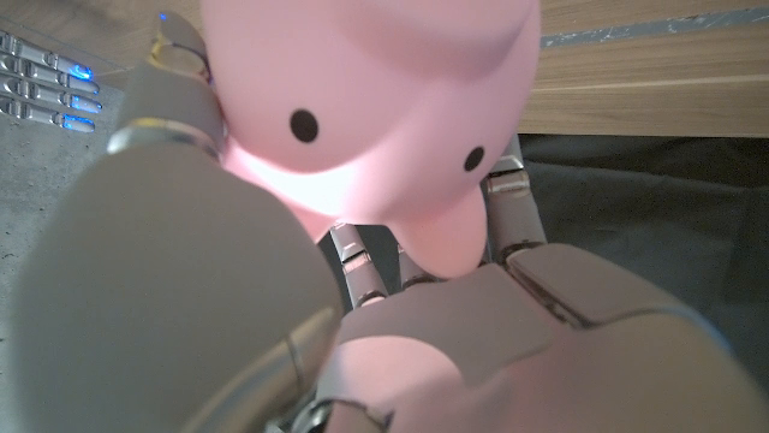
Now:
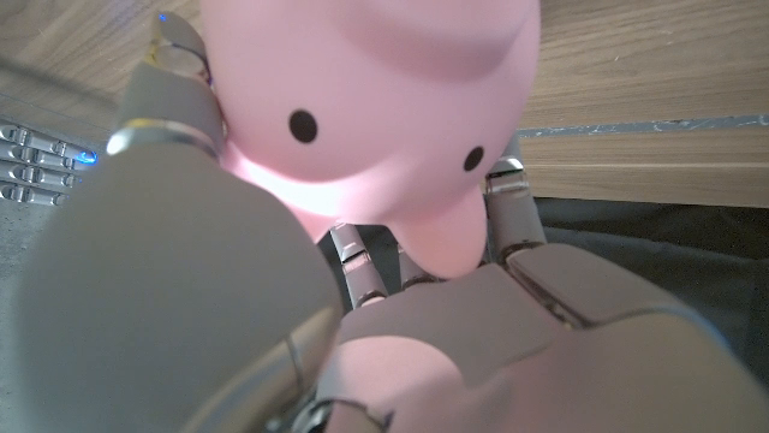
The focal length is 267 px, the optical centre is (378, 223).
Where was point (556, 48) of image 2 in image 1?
out of view
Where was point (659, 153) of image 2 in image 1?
[670, 65]
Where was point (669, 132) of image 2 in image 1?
[683, 35]
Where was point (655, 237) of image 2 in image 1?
[655, 171]
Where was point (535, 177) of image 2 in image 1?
[541, 106]
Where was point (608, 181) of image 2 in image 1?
[615, 107]
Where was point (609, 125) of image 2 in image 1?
[623, 27]
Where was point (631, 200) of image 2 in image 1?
[636, 133]
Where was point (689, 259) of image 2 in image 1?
[685, 190]
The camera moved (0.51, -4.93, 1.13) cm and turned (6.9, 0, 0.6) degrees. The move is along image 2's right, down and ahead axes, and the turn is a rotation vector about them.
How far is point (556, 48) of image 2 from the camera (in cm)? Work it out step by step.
Same point in image 1: out of view, so can't triangulate
Estimated depth ≈ 16.6 cm
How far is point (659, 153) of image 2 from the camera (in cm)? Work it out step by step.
Same point in image 1: (670, 65)
Lens distortion: small, but non-square pixels can throw off triangulation
Estimated depth ≈ 27.1 cm
